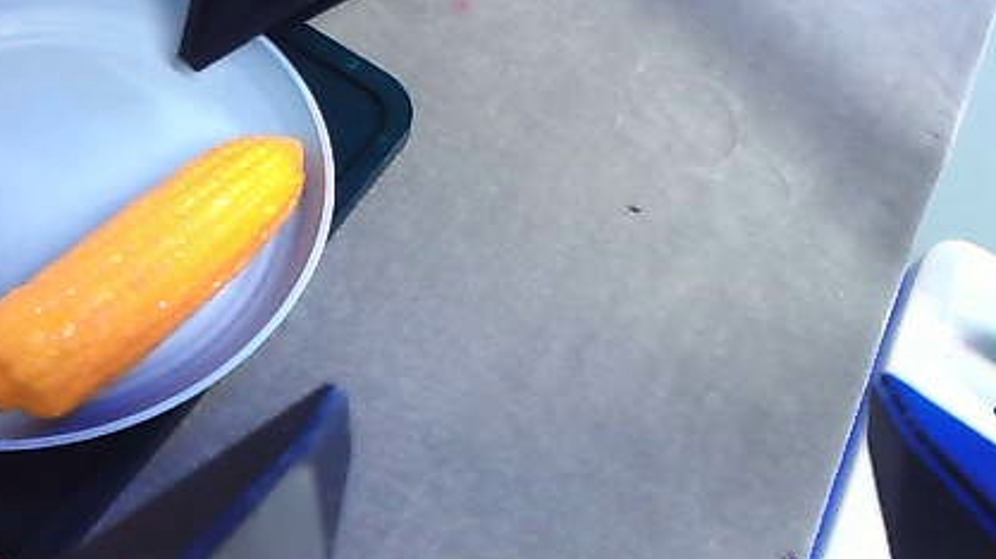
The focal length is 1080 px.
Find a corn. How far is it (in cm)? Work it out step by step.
Position in the image: (137, 273)
Edges: (105, 223), (179, 326)
Size in pixels = sqrt((179 - 105)^2 + (326 - 223)^2) = 127 px
Physical size ≈ 4.5 cm
Depth = focal length * physical size / size in pixels = 1080 * 4.5 / 127 = 38.3 cm
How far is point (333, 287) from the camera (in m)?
0.44
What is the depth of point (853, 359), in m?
0.50
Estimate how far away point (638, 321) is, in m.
0.47
